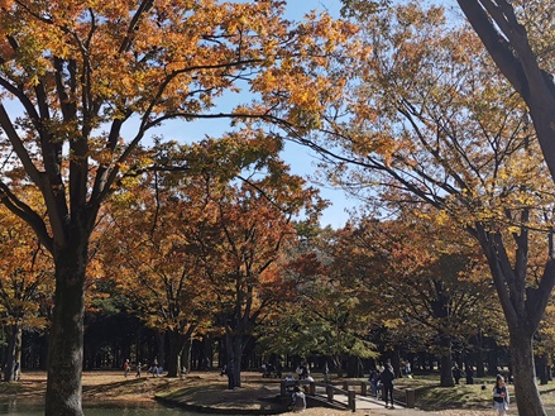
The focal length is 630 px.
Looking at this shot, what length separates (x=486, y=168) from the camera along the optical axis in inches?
687

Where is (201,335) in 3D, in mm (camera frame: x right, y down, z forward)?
(-5324, 8855, 44823)

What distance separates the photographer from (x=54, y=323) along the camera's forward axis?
38.4 ft

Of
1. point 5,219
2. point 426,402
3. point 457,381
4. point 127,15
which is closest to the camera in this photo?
point 127,15

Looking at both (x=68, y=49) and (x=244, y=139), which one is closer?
(x=68, y=49)

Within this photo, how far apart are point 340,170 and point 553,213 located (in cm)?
526

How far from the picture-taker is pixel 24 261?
2518 centimetres

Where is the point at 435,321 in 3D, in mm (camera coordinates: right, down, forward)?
(7351, 5261, 30316)

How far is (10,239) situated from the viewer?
2490cm

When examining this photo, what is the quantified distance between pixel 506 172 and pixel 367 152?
3.73 m

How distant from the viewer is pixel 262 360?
5358 cm

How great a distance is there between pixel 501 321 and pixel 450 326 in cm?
394

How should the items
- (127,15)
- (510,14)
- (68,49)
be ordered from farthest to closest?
(127,15) → (68,49) → (510,14)

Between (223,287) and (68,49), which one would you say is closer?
(68,49)

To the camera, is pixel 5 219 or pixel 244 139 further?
pixel 5 219

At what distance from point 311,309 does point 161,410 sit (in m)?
12.6

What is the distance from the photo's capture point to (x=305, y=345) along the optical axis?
3244 centimetres

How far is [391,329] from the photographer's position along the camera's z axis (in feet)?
117

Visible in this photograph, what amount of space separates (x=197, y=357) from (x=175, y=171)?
52374 millimetres

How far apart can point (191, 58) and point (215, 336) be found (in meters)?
40.7

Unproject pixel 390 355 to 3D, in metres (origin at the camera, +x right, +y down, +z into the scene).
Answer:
(8.03, 10.53, 46.69)

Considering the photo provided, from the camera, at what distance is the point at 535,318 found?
634 inches

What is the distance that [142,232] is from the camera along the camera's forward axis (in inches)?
590
